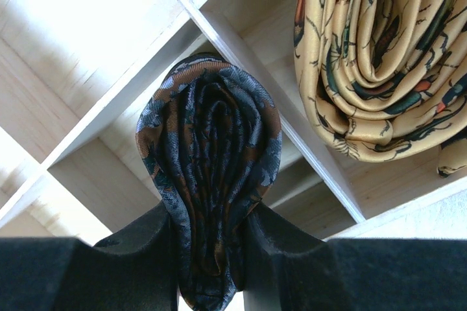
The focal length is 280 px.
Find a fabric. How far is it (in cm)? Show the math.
Location: (208, 135)
Endpoints: (161, 196), (278, 161)
Size in the image = sqrt((278 - 161)**2 + (196 - 161)**2) = 122 px
Real size ~ 4.1 cm
Distance = focal length * real size / size in the image = 280 * 4.1 / 122 = 9.4 cm
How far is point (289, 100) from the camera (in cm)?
14.2
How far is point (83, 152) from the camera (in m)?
0.166
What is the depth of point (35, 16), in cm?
15.6
